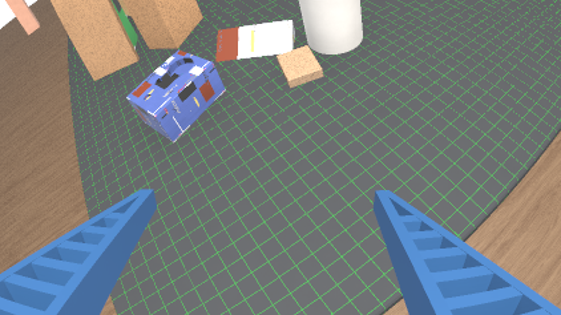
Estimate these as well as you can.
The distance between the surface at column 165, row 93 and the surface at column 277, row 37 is 18 cm.
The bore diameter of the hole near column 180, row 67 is 4 cm.
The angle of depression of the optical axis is 53 degrees.
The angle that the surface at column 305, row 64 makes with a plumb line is 90 degrees.
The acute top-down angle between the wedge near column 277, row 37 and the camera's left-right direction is 6 degrees.
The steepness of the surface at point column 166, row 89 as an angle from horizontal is 1 degree.
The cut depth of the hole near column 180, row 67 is 1 cm.
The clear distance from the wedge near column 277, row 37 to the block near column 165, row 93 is 4 cm.
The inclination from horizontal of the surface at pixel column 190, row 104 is 90 degrees.
